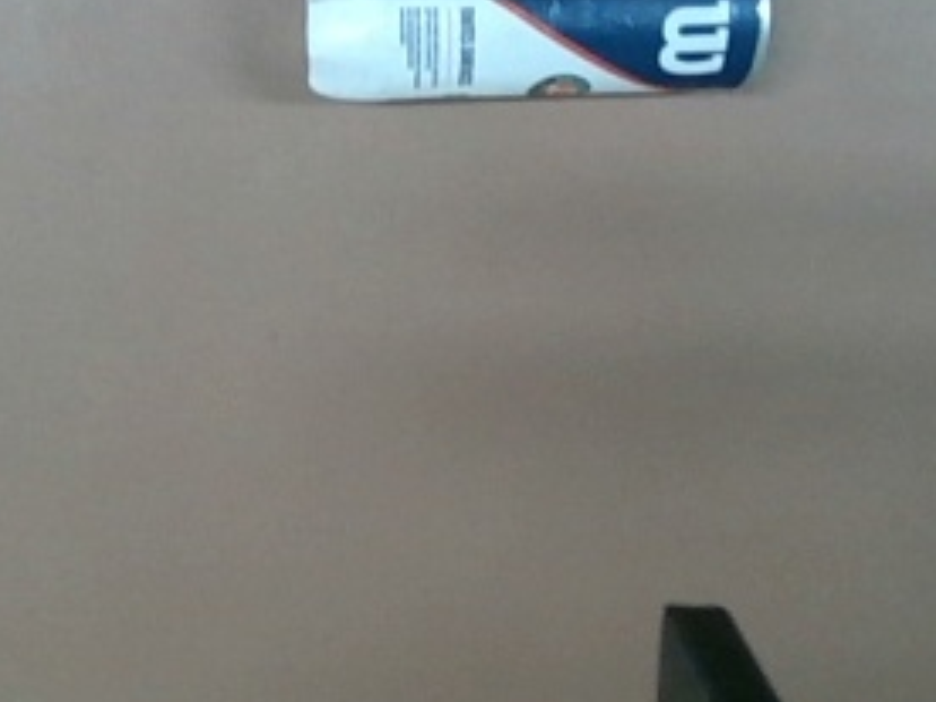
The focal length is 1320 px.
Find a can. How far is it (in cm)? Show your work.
Location: (493, 18)
Endpoints: (306, 24), (767, 11)
Size in the image = sqrt((767 - 306)^2 + (24 - 11)^2) = 461 px
Physical size ≈ 21.2 cm
Depth = focal length * physical size / size in the image = 1320 * 21.2 / 461 = 60.7 cm
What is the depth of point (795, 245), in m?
0.69
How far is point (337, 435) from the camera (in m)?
0.69
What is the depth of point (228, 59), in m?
0.67
